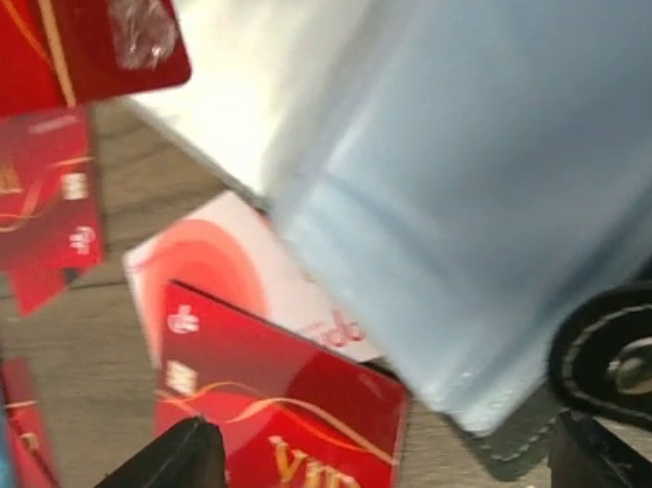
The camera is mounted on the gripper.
The way the chip-side VIP card @ (33, 164) must go, vertically in the frame, to land at the red credit card @ (311, 422) is down.
If the robot picked up the red credit card @ (311, 422), it would carry it to the chip-side VIP card @ (33, 164) by moving it to the left in the frame.
